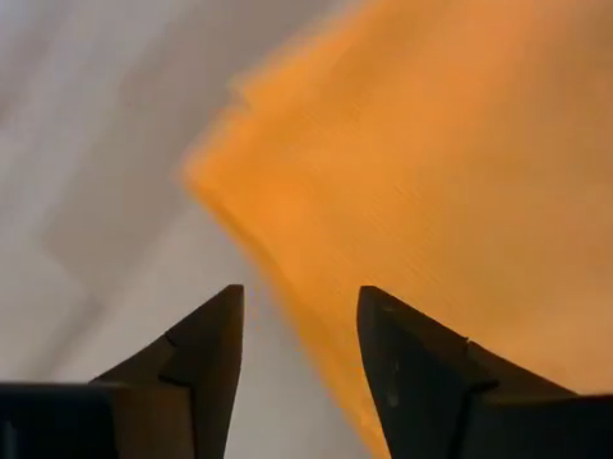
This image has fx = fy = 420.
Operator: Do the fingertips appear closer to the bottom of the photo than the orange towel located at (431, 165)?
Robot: yes
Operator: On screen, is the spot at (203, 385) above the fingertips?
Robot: no
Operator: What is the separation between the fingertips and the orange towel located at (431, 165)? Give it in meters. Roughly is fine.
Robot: 0.07 m
